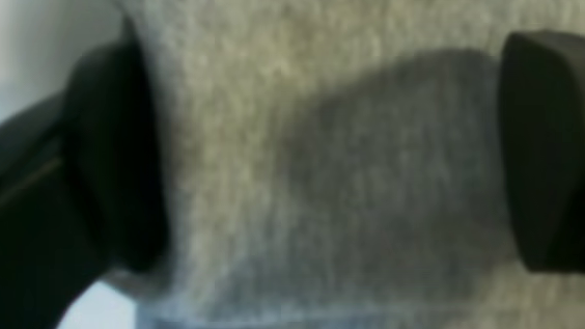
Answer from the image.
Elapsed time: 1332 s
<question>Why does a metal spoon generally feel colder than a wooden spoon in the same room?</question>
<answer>Metal conducts heat away from the hand more quickly than wood does.</answer>
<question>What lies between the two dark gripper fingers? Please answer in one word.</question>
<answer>Fabric</answer>
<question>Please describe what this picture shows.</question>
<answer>The picture shows a blurry close-up of a grey, woven-looking surface with dark gripper fingers at the left and right edges.</answer>
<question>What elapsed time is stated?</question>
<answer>1332 s</answer>
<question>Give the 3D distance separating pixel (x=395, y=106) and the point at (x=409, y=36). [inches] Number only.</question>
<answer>0.5</answer>
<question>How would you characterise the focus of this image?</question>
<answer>Blurry and out of focus</answer>
